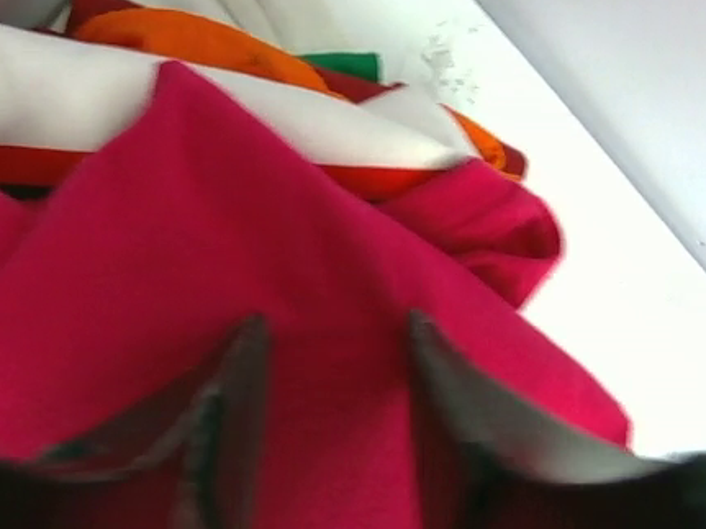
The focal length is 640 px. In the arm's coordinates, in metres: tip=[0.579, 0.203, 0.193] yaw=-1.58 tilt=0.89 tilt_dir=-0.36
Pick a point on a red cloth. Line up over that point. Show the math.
Red cloth: pixel (56, 311)
Spot straight below the gripper: (332, 329)
Offset right in the picture ≈ -0.059 m
Offset up in the picture ≈ 0.008 m
Picture right, in the arm's axes = (cos(yaw), sin(yaw)) = (cos(-1.58), sin(-1.58)) = (-0.009, -1.000)
Picture up, in the arm's axes = (-sin(yaw), cos(yaw)) = (1.000, -0.009)
Move = offset right × picture right + offset up × picture up = -0.059 × (-0.009, -1.000) + 0.008 × (1.000, -0.009) = (0.009, 0.059) m
New position = tip + move = (0.579, 0.203) + (0.009, 0.059) = (0.588, 0.262) m
Length of the move = √(0.009² + 0.059²) = 0.060 m
Lined up to begin with (within 0.02 m)? 0.060 ≥ 0.02, so no
